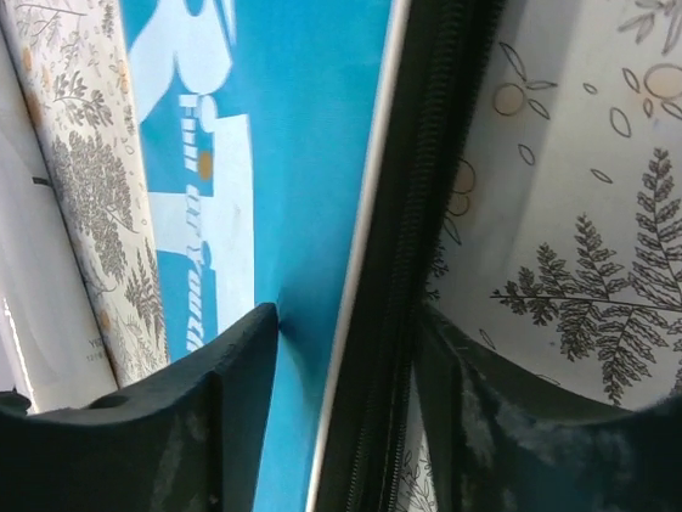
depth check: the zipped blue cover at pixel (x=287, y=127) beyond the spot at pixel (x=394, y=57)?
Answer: Yes
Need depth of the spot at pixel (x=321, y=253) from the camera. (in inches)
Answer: I'd say 5.1 in.
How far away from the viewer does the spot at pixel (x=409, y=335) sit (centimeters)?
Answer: I'd estimate 14.2 cm.
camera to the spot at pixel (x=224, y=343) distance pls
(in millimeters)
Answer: Close to 106 mm.
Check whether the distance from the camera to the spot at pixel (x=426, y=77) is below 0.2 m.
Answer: Yes
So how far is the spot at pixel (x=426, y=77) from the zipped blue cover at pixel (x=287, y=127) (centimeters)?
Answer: Roughly 4.3 cm in a straight line.
